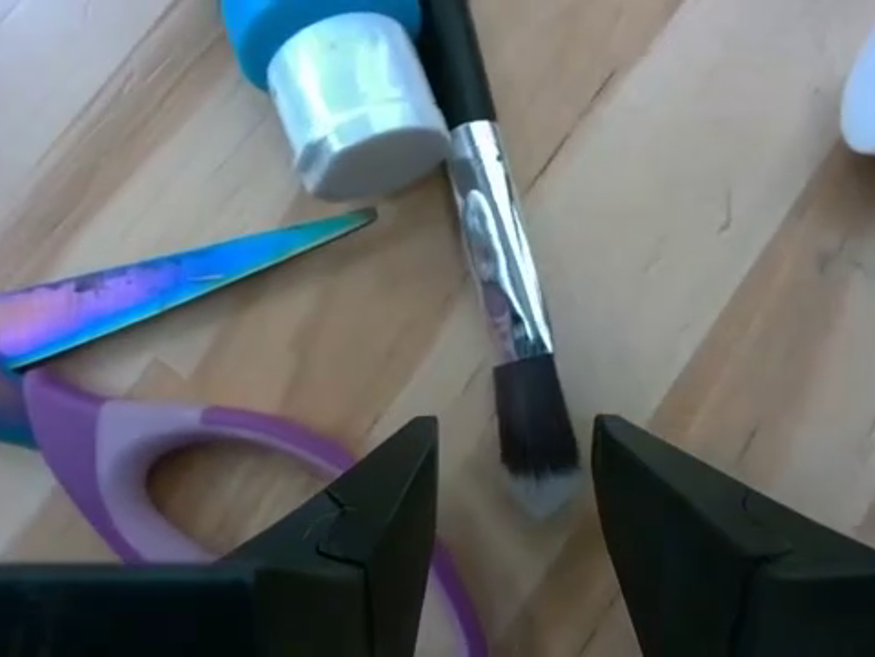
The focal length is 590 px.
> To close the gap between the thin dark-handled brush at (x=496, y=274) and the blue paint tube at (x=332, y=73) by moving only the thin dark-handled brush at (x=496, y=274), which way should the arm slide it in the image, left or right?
left
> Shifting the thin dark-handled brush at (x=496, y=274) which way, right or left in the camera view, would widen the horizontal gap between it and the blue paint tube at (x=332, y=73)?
right
